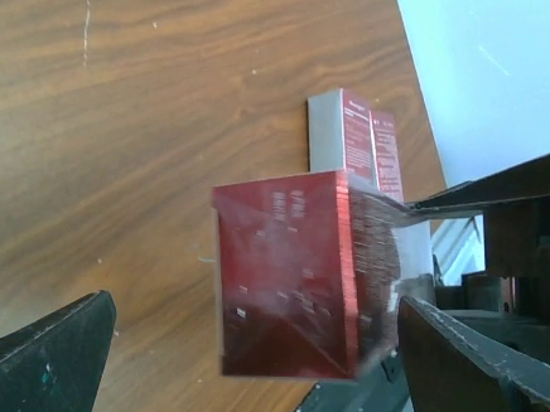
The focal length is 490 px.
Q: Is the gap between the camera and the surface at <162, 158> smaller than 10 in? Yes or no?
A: No.
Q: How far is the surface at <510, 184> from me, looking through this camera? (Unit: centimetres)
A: The depth is 23.9 cm.
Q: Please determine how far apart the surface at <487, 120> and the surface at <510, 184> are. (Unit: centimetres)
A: The distance is about 55.9 cm.
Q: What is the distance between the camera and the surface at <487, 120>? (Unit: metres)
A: 0.744 m or so.
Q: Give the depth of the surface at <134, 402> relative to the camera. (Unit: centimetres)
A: I'd estimate 31.0 cm.
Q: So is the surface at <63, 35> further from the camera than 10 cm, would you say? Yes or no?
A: Yes.
